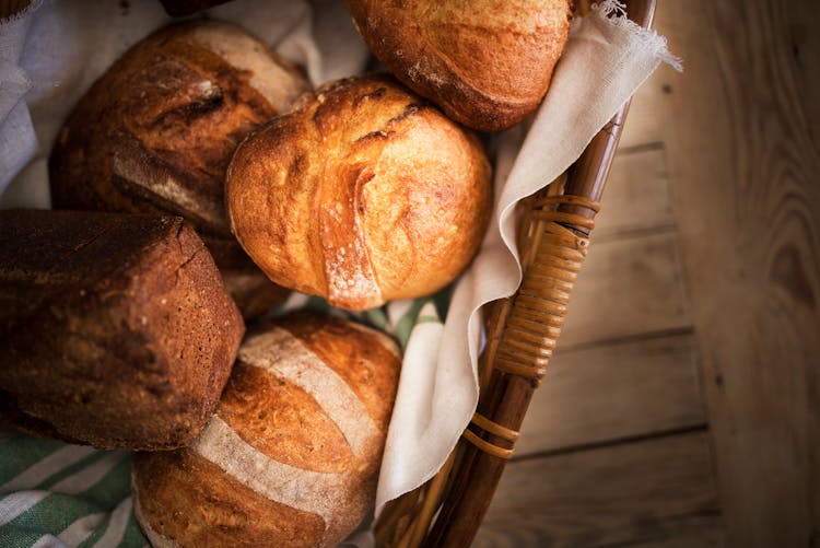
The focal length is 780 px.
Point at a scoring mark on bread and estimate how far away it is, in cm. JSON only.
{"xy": [271, 473], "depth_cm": 54.4}
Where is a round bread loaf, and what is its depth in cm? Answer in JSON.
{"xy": [176, 137], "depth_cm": 57.3}
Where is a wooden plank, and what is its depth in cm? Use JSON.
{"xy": [607, 496], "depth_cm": 73.3}
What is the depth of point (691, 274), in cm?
73.6
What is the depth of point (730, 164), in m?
0.737
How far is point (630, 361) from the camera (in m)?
0.730
